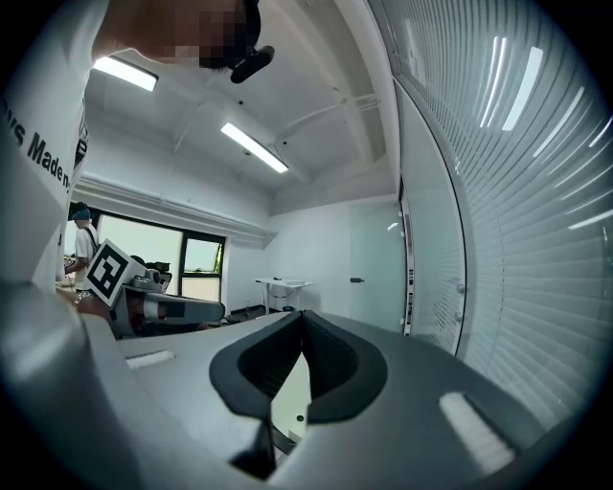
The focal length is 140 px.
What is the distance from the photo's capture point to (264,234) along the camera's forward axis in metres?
3.632

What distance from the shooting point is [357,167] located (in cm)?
268.1

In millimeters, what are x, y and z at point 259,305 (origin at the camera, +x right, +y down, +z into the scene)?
(-1161, 1648, 3431)

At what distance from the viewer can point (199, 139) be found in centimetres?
186.4

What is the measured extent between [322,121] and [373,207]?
153.7 centimetres

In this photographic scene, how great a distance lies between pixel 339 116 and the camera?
163.2cm

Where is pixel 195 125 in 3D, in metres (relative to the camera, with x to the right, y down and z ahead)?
(-1.717, -1.828, 1.593)

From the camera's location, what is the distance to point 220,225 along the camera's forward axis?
261.5 centimetres

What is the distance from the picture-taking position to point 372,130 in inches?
76.24

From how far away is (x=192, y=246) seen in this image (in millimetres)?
2450

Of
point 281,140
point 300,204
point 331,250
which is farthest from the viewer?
point 300,204

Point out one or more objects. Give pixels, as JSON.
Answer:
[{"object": "box", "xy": [284, 394]}]

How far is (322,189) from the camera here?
303.6cm

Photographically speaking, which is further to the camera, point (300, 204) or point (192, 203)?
point (300, 204)

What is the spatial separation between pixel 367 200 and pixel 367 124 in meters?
1.287

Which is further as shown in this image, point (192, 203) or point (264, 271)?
point (264, 271)

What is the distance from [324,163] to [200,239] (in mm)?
3015

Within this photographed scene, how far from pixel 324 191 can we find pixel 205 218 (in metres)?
2.402
